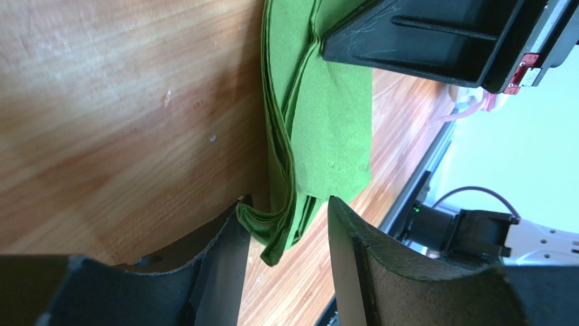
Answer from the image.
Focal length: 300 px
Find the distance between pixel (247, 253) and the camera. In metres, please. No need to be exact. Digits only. 0.13
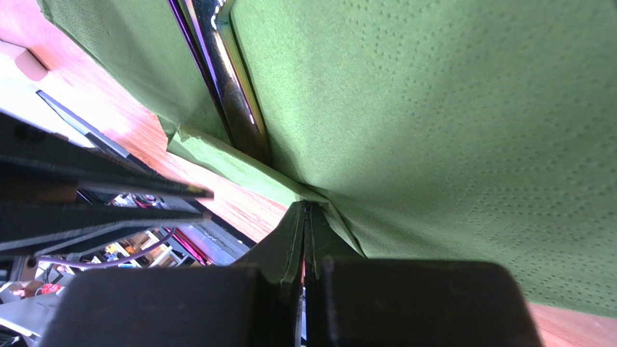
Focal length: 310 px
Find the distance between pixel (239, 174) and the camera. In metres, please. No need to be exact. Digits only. 0.16
